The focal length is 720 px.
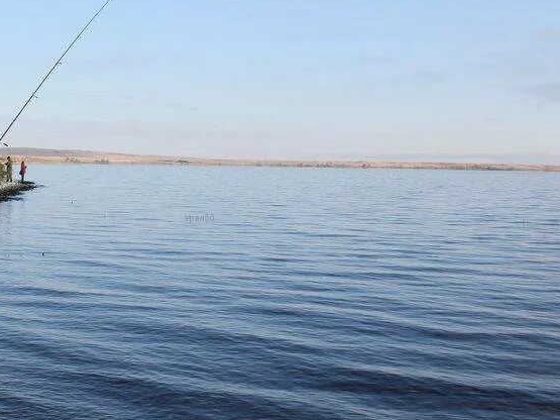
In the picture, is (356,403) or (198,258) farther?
(198,258)

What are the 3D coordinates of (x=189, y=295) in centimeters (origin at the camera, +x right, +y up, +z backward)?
(-235, -221, -1858)

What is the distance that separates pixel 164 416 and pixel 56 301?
8358mm

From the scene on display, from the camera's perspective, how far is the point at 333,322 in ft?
52.4

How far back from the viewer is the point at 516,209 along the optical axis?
194ft

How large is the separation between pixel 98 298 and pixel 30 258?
781 cm

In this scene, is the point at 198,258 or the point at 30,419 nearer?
the point at 30,419

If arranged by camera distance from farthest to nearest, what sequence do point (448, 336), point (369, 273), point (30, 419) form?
point (369, 273), point (448, 336), point (30, 419)

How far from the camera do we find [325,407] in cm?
1046

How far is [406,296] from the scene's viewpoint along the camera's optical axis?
19.4 meters

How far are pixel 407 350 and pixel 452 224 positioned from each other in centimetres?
3006

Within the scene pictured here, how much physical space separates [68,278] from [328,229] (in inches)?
761

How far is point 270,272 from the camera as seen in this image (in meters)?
23.1

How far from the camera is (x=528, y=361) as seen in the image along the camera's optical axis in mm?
13475

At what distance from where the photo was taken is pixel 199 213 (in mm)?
47611

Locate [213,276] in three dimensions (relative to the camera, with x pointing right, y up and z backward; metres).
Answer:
(-2.04, -2.01, -21.97)

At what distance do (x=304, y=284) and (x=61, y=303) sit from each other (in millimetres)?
7104

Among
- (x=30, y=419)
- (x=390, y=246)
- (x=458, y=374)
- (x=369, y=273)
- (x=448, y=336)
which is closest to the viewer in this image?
(x=30, y=419)

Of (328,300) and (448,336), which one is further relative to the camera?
(328,300)

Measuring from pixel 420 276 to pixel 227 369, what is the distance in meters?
12.1

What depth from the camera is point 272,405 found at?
10.4 metres

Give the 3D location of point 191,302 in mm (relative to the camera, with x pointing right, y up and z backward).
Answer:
(-2184, -2269, -17653)

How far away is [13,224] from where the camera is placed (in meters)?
36.4
